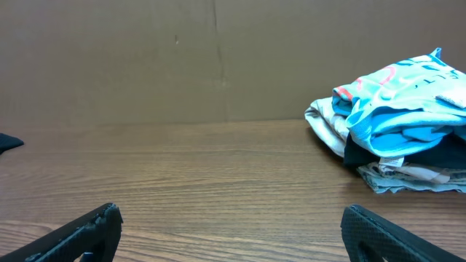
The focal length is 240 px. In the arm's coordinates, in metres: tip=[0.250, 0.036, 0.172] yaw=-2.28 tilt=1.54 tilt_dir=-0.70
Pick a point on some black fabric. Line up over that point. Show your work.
Black fabric: at (445, 156)
Where the gripper would land: below the picture
Gap right in the picture ≈ 0.254 m
Gap up in the picture ≈ 0.177 m
Picture right, in the arm's axes = (cos(yaw), sin(yaw)) = (cos(-2.28), sin(-2.28)) = (-0.651, -0.759)
Picture up, in the arm's axes = (-sin(yaw), cos(yaw)) = (0.759, -0.651)
Move = gap right × picture right + gap up × picture up = 0.254 × (-0.651, -0.759) + 0.177 × (0.759, -0.651) = (-0.031, -0.308) m
Goal = tip + move = (0.250, 0.036) + (-0.031, -0.308) = (0.219, -0.272) m
Length of the move = √((-0.031)² + (-0.308)²) = 0.310 m
Lined up already (within 0.02 m)? 0.310 ≥ 0.02, so no
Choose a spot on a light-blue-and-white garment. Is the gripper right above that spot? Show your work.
Light-blue-and-white garment: at (400, 120)
Where the gripper would land: below the picture
Gap right in the picture ≈ 0.197 m
Gap up in the picture ≈ 0.190 m
Picture right, in the arm's axes = (cos(yaw), sin(yaw)) = (cos(-2.28), sin(-2.28)) = (-0.651, -0.759)
Picture up, in the arm's axes = (-sin(yaw), cos(yaw)) = (0.759, -0.651)
Move = gap right × picture right + gap up × picture up = 0.197 × (-0.651, -0.759) + 0.190 × (0.759, -0.651) = (0.016, -0.273) m
Goal = tip + move = (0.250, 0.036) + (0.016, -0.273) = (0.266, -0.237) m
Length of the move = √(0.016² + (-0.273)²) = 0.273 m
Lined up (within 0.02 m)? 0.273 ≥ 0.02, so no
